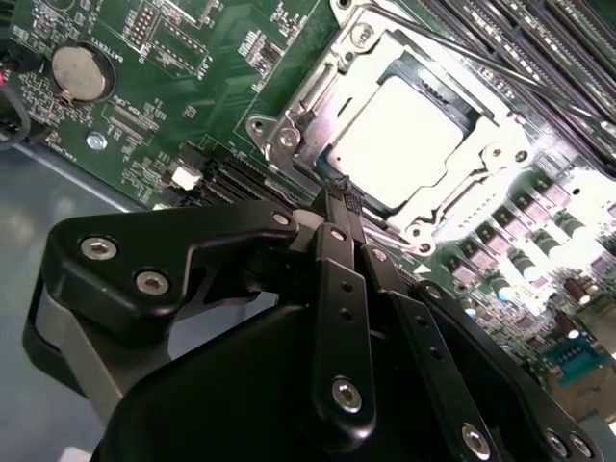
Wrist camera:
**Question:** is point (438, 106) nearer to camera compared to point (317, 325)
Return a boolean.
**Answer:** false

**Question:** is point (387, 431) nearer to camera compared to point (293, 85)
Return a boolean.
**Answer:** true

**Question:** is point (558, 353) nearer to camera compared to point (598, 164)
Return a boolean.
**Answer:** false

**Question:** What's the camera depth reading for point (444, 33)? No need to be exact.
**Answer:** 14 centimeters

